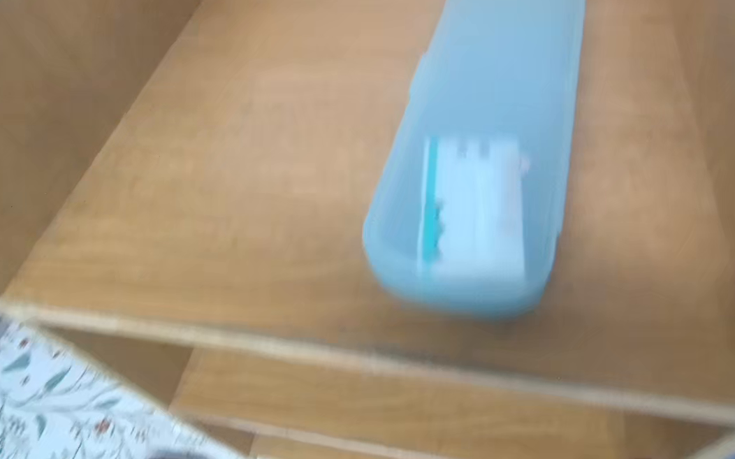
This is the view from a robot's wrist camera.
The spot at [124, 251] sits 21.8 cm from the camera.
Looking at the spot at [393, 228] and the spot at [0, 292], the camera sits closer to the spot at [393, 228].
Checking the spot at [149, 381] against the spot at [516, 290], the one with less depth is the spot at [516, 290].
